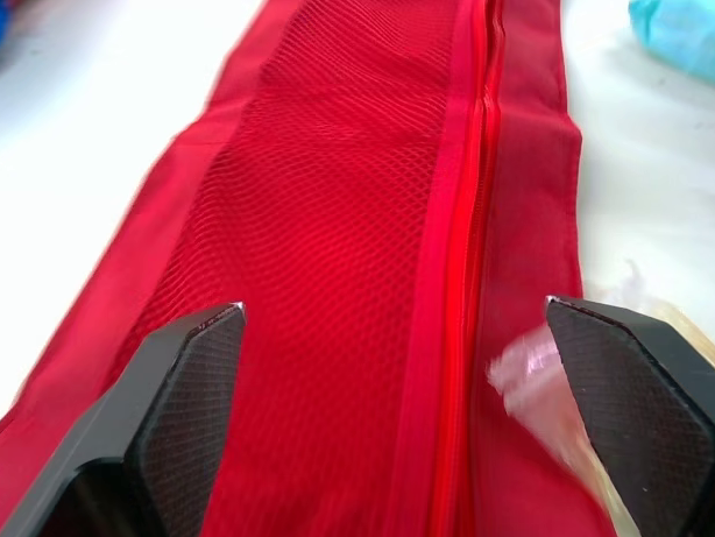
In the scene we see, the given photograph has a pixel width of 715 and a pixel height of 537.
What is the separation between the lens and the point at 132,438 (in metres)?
0.06

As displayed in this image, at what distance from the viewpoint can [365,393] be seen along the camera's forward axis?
13.5cm

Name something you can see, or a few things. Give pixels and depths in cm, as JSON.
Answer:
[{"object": "zip", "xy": [469, 224], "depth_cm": 16.1}]

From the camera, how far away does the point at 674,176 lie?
0.608ft

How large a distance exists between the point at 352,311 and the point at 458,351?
0.04 m

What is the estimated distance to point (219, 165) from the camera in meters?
0.21

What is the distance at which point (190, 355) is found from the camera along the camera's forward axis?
7.2 centimetres

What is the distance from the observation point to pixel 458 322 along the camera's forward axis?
141 mm

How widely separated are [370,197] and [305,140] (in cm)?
5.0

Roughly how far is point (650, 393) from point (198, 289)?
144 mm

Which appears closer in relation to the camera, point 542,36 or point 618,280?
point 618,280

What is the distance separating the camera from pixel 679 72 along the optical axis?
22.2cm

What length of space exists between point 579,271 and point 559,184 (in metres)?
0.04

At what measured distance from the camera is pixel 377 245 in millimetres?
166

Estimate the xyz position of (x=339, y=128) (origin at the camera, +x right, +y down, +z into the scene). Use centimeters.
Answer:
(-0.8, -6.4, 20.9)

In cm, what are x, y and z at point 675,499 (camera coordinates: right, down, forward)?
(4.4, 3.2, 6.2)

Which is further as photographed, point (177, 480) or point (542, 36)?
point (542, 36)

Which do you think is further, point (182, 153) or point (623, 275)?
point (182, 153)
